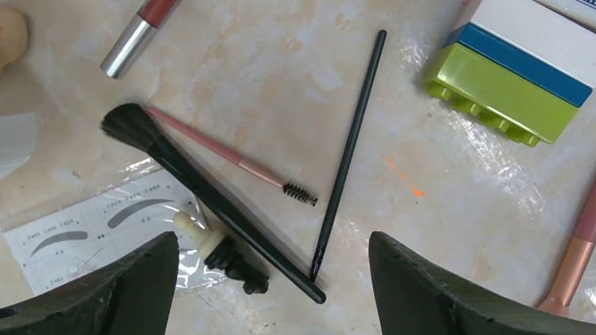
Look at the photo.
Prompt: Please say if the blue block is on the left or right of the tool.
Response: right

Prompt: Forward gap along the tool axis between gripper tips and the blue block? In centimeters, please. Round it. Just the number.
Response: 8

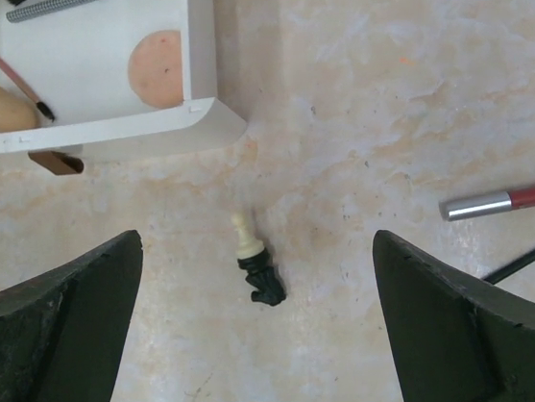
Prompt: Please say if the thin dark pencil is on the left or right of the tool.
Response: right

Prompt: Forward gap along the tool axis between gripper tips and the thin dark pencil? In centimeters, please. Round it. Just the number.
Response: 5

